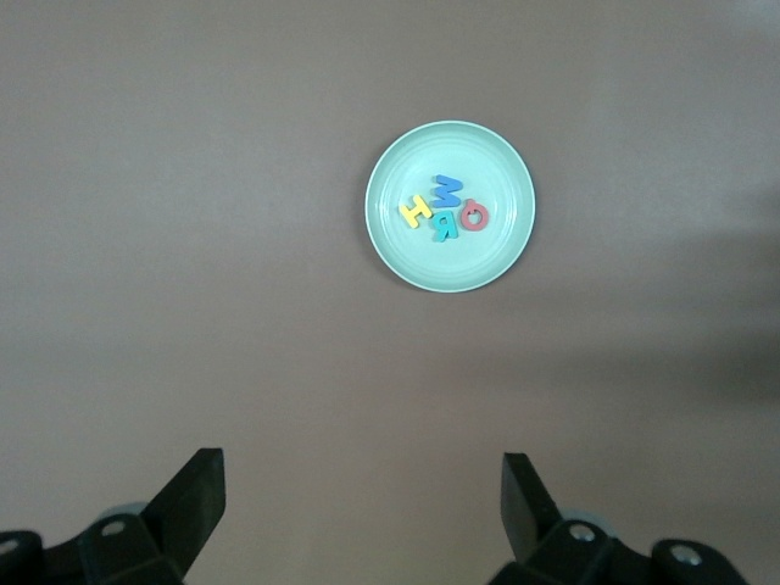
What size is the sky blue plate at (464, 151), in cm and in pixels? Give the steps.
Actual span ≈ 19.9 cm
Edge pixels: (450, 121), (450, 291)
Span in the image = 291 - 121 = 170 px
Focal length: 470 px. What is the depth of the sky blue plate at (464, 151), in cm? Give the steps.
Depth = focal length · actual span / span in the image = 470 · 19.9 / 170 = 55.0 cm
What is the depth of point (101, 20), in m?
0.562
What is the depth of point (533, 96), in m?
0.563
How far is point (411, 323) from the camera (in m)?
0.601
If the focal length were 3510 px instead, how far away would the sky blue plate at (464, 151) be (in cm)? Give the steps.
Depth = focal length · actual span / span in the image = 3510 · 19.9 / 170 = 410.9 cm
